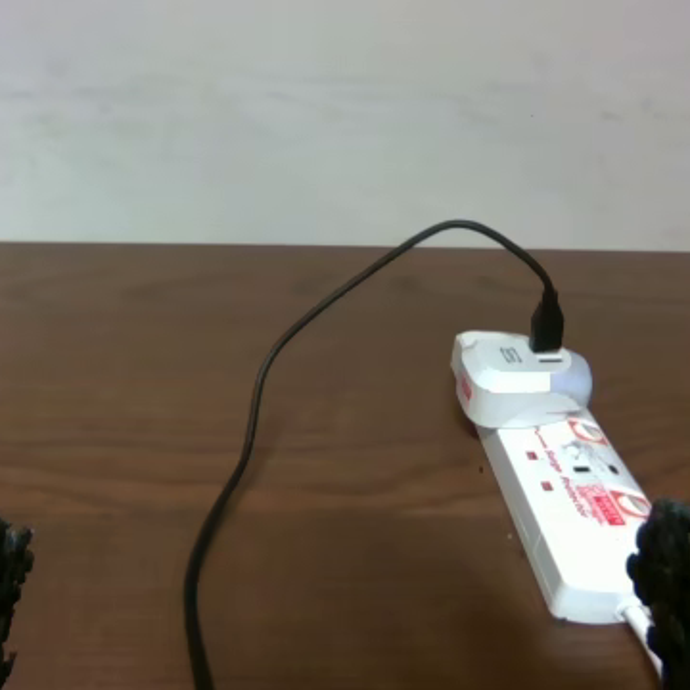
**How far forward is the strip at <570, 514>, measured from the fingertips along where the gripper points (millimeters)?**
Roughly 159 millimeters.

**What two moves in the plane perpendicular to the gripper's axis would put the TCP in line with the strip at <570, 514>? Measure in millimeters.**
120 millimeters right, 122 millimeters down.

